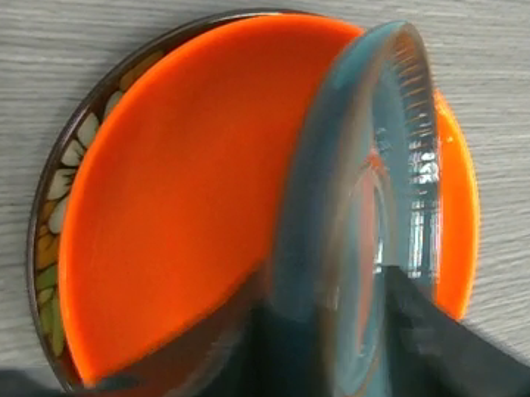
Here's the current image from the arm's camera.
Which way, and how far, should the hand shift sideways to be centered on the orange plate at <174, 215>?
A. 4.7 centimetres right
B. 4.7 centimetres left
B
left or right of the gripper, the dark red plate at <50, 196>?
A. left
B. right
A
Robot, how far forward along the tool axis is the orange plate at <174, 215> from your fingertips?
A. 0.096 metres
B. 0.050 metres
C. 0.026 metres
C
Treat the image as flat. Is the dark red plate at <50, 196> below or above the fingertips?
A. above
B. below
A
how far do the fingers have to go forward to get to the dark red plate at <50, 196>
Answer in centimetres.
2.1 centimetres
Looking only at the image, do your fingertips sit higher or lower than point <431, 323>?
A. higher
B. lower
A
